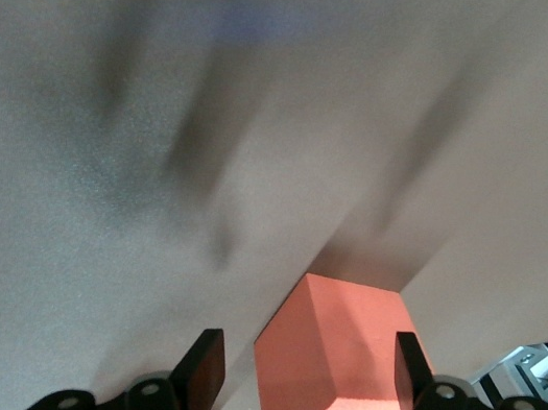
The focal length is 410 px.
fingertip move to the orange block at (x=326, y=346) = Right 7 millimetres, up 6 millimetres, back 1 millimetre.
